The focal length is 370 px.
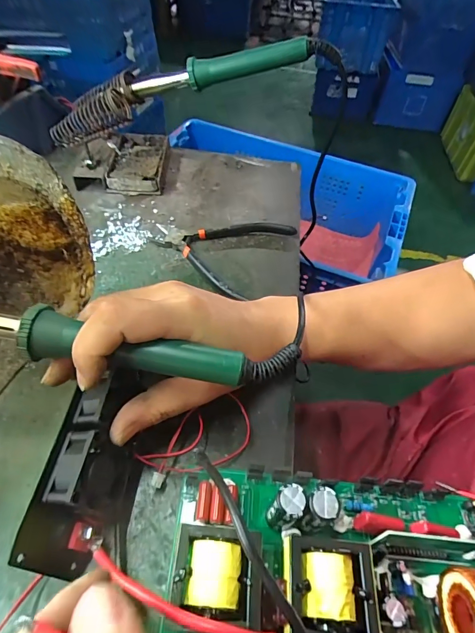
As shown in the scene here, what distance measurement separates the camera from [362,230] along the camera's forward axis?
1.017 metres

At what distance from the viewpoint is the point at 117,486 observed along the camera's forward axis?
0.734 feet

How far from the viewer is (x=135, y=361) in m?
0.213

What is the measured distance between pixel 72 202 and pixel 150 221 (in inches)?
6.53

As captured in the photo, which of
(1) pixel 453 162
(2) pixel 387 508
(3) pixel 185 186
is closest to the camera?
(2) pixel 387 508

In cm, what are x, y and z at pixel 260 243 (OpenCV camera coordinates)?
(2.6, -8.2, 41.4)

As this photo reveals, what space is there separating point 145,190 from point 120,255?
111mm

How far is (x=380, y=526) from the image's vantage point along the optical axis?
225 mm

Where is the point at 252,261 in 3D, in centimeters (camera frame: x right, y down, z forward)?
(1.6, -5.8, 39.3)

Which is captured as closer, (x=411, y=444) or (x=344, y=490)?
(x=344, y=490)

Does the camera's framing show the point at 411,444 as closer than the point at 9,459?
No

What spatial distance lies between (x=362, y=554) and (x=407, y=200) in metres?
0.804

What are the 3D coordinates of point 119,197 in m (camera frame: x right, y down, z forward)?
(-0.144, -0.145, 0.450)

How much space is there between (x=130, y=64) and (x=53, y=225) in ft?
4.588

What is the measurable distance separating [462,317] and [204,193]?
12.39 inches

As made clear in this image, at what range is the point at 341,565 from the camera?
7.73 inches

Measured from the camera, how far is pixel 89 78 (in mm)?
1363

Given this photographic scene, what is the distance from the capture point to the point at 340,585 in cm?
19.1

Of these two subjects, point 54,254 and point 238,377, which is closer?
point 238,377

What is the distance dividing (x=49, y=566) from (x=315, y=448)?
293 mm

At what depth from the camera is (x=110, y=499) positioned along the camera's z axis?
21.7cm

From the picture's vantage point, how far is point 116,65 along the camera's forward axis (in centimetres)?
129.9

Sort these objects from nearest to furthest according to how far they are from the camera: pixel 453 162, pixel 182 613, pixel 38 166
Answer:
pixel 182 613 < pixel 38 166 < pixel 453 162
